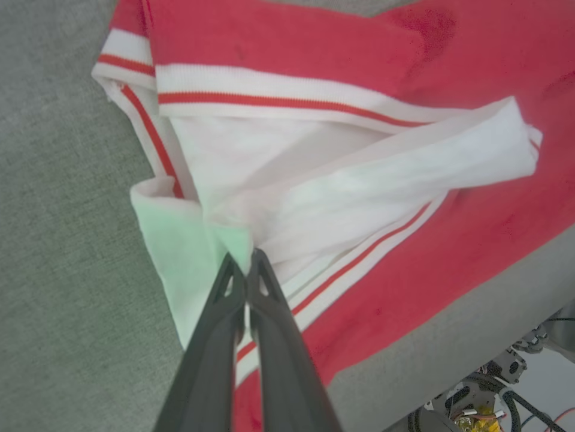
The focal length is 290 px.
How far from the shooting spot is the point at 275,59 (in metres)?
0.13

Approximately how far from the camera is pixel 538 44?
197 millimetres

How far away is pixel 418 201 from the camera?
17.1cm

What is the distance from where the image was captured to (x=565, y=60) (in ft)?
0.68

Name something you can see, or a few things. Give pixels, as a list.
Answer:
- white sleeve [348, 180]

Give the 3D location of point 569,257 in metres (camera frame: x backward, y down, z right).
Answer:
(-0.261, 0.033, 0.228)

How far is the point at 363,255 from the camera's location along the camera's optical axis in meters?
0.17

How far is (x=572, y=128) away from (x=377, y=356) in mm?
207

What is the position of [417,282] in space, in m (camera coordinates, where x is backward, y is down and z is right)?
(-0.200, 0.043, 0.082)

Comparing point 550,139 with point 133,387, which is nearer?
point 133,387

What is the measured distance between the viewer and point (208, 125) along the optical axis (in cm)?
12.7

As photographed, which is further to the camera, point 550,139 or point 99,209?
point 550,139

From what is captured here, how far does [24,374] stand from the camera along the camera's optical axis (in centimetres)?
12.4

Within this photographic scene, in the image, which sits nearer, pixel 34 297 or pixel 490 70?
pixel 34 297

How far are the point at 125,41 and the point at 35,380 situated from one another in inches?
6.35

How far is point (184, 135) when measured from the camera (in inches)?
4.86

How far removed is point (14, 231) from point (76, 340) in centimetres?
5.9

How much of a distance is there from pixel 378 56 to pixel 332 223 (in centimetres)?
8.7
